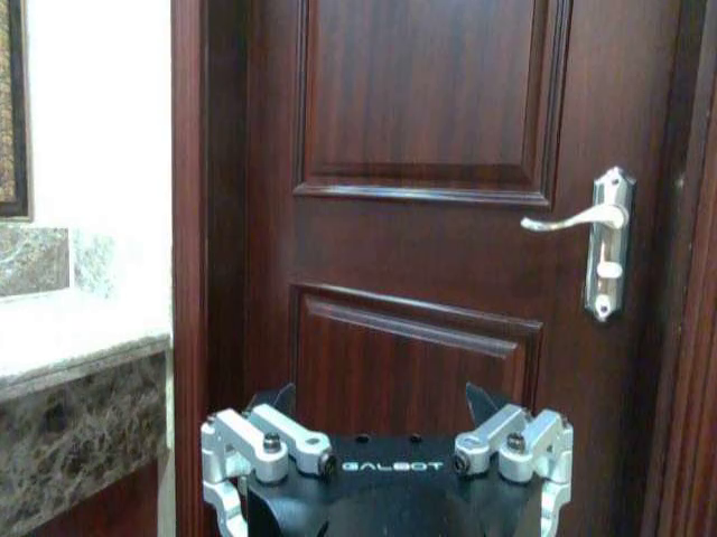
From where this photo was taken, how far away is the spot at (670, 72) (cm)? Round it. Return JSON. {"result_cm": 44}
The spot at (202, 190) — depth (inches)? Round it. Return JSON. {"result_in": 26}
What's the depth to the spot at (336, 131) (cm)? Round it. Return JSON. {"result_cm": 66}
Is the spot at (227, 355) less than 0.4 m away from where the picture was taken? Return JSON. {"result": false}
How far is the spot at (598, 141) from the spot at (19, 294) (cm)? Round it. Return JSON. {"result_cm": 110}
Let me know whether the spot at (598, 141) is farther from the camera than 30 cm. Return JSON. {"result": true}
